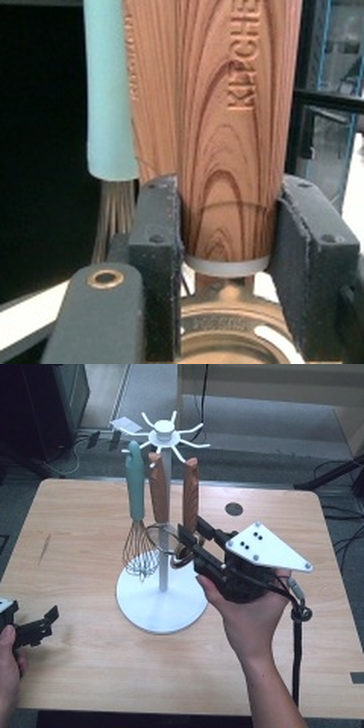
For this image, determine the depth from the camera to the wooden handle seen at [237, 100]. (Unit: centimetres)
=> 8.6
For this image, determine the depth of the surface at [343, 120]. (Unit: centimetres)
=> 147.5
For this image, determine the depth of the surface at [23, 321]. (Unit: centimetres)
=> 52.2
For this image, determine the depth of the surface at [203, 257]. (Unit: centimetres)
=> 9.6
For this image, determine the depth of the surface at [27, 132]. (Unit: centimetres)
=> 118.2
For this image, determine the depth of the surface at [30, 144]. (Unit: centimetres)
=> 119.8
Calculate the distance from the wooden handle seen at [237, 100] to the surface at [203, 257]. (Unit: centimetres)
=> 3.5
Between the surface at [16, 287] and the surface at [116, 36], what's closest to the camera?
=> surface at [116, 36]
